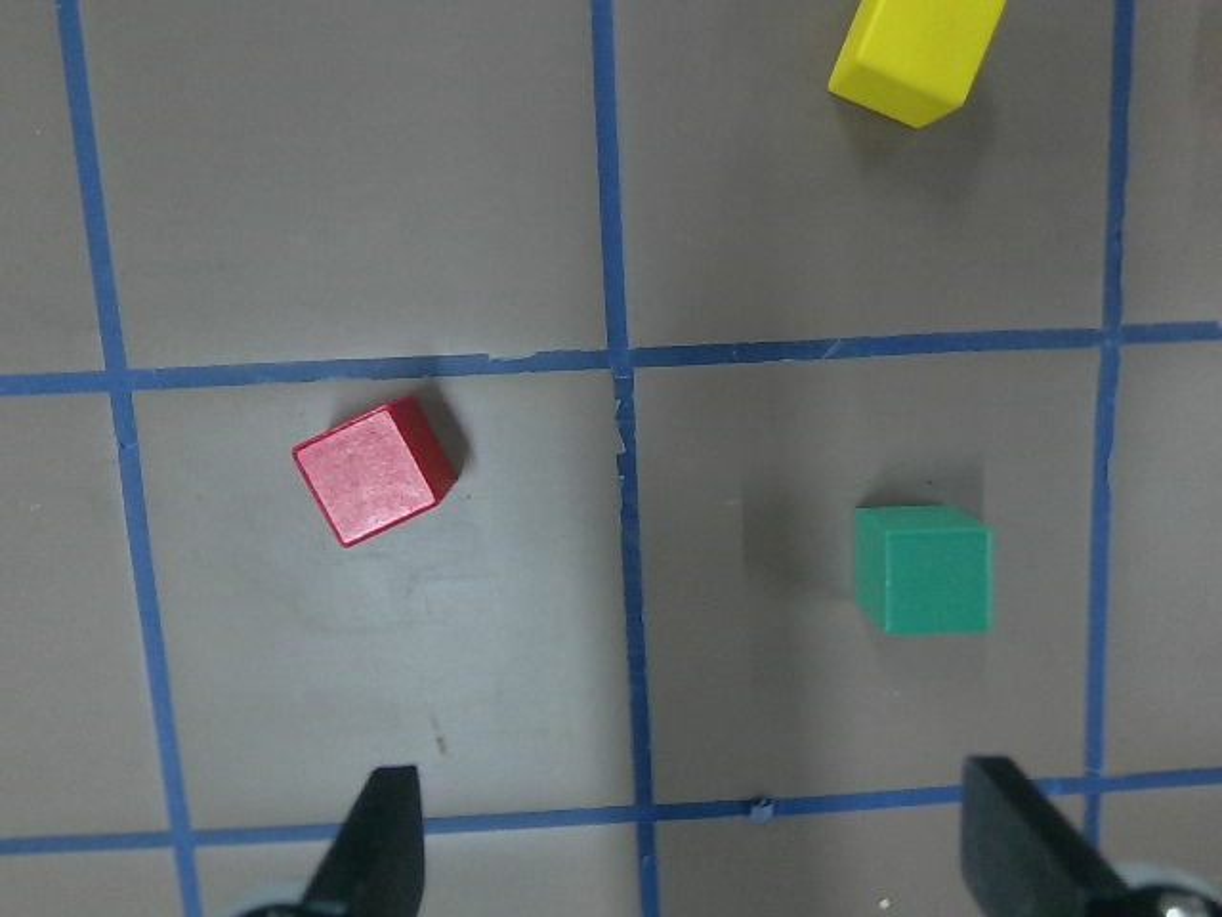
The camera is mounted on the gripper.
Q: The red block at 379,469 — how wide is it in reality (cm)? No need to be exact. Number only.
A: 6
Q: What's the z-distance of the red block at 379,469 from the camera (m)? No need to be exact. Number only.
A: 0.37
